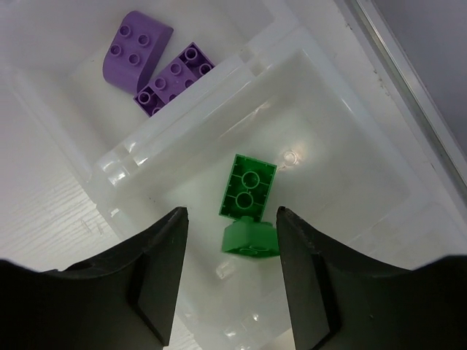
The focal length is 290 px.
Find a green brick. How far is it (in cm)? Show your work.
Pixel: (252, 175)
Edges: (239, 219), (256, 159)
Apparent span = √((256 − 239)² + (219 − 159)²) = 62 px
True span ≈ 4.6 cm
Depth = focal length × true span / apparent span = 290 × 4.6 / 62 = 21.5 cm
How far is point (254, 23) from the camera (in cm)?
18.2
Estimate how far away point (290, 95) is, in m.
0.224
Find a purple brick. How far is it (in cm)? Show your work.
Pixel: (141, 38)
Edges: (117, 87), (151, 18)
Apparent span = √((151 − 117)² + (87 − 18)²) = 77 px
True span ≈ 5.9 cm
Depth = focal length × true span / apparent span = 290 × 5.9 / 77 = 22.2 cm
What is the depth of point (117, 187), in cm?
16.7
